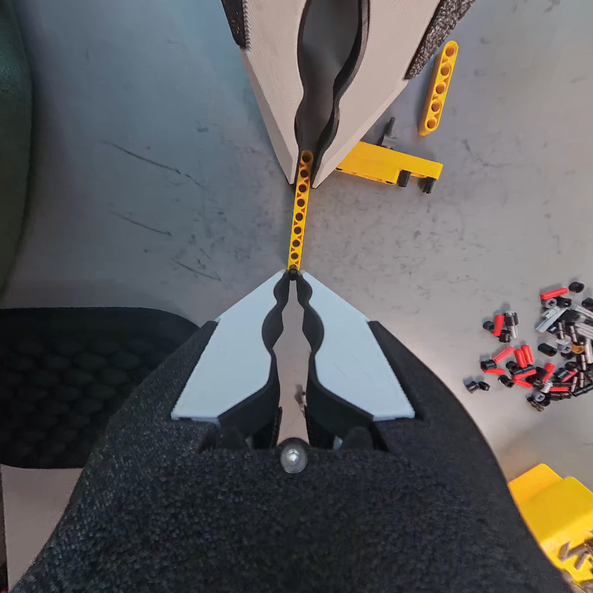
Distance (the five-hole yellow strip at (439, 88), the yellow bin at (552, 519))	314 mm
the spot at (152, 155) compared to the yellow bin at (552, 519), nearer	The spot at (152, 155)
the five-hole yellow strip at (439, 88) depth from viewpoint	135 mm
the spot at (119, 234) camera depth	156 mm
